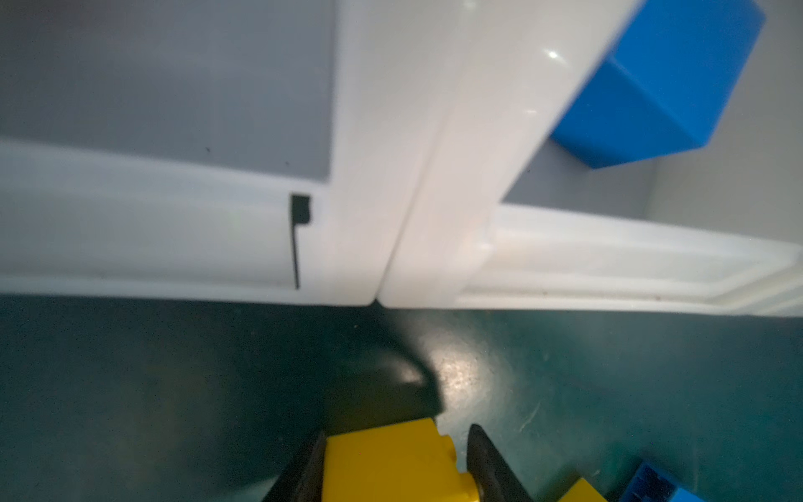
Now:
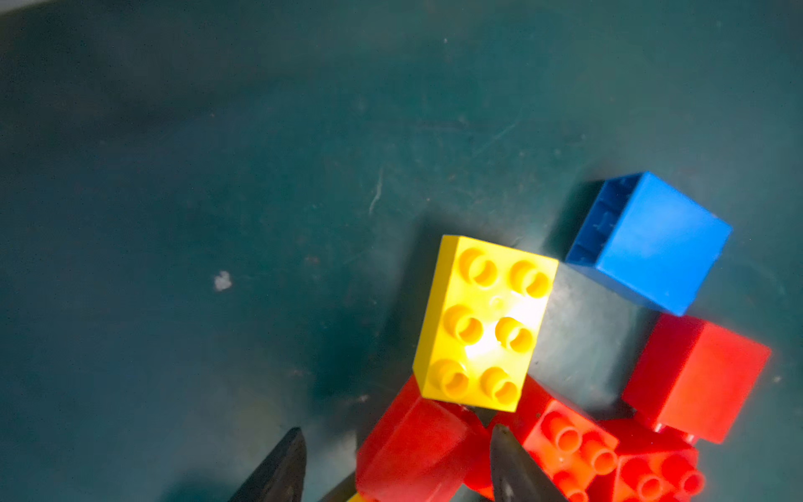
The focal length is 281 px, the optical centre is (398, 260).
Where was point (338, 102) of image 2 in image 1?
[533, 350]
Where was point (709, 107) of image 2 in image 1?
[721, 415]
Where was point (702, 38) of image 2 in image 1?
[732, 375]
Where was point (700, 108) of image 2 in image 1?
[717, 414]
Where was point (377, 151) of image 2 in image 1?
[542, 390]
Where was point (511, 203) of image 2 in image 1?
[603, 446]
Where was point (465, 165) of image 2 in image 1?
[588, 414]
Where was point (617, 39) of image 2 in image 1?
[695, 362]
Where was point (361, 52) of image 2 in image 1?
[562, 323]
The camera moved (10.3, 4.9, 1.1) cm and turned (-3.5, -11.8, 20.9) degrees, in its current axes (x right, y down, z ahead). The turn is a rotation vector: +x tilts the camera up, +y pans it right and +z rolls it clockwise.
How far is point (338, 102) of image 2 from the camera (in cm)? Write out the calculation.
In image 1: (533, 350)
Lens distortion: small, but non-square pixels can throw off triangulation
Depth by eye ≈ 9.0 cm
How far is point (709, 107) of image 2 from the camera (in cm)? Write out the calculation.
In image 1: (721, 415)
Lens distortion: small, but non-square pixels can throw off triangulation
Depth by eye ≈ 10.1 cm
